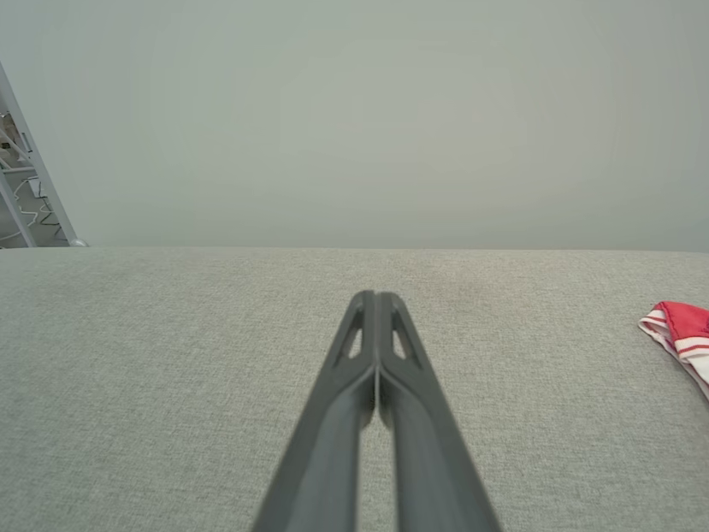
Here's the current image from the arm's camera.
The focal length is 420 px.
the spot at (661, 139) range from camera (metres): 0.529
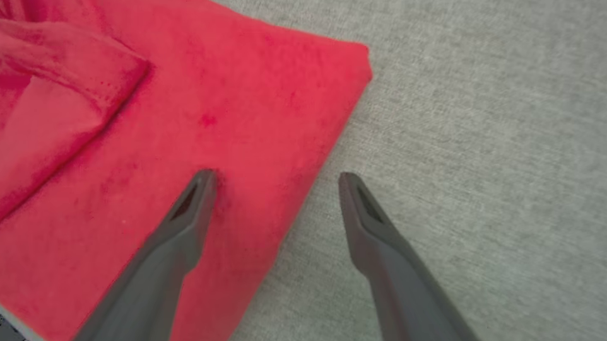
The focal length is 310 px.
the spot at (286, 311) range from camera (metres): 0.133
